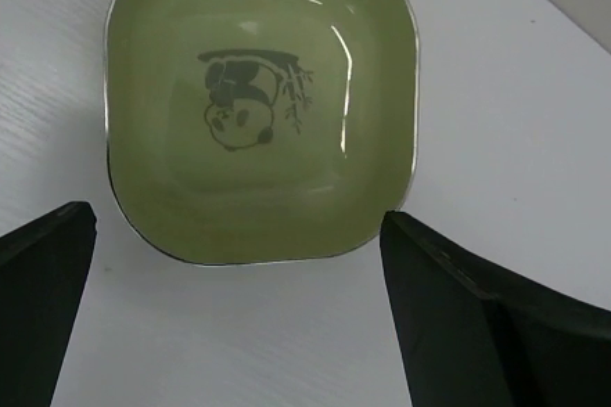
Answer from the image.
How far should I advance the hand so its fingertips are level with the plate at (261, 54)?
around 124 mm
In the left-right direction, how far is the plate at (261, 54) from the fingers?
right: 7 mm
